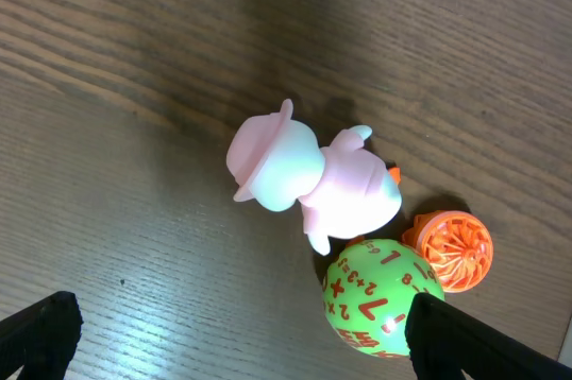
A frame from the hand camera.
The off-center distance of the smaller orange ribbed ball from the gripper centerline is 13.6 centimetres right.
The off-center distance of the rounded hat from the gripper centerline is 1.0 centimetres right.
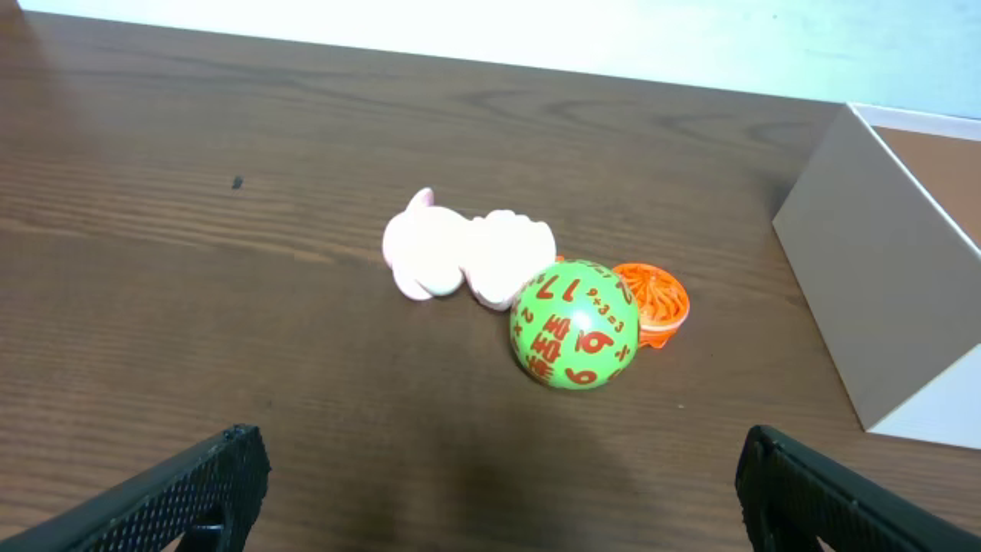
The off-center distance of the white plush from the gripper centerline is 1.9 centimetres left.
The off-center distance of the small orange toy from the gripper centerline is 9.4 centimetres right.
